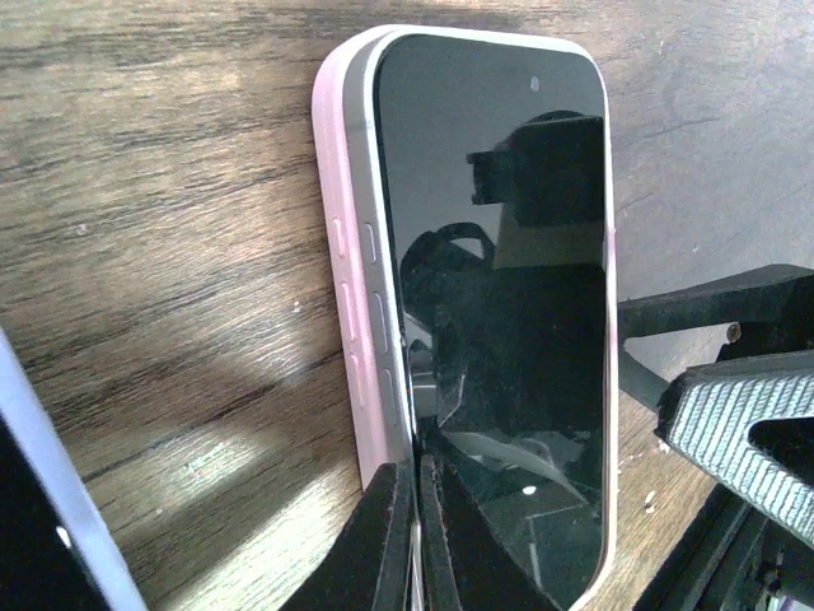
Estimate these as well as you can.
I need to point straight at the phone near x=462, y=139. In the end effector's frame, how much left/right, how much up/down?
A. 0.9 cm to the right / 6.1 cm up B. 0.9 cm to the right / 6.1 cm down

A.

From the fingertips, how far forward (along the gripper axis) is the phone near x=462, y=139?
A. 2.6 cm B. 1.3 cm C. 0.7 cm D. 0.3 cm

A.

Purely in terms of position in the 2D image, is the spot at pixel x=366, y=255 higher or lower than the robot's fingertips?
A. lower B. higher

B.

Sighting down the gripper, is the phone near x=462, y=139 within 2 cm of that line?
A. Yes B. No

B.

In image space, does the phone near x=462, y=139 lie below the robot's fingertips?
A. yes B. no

B.

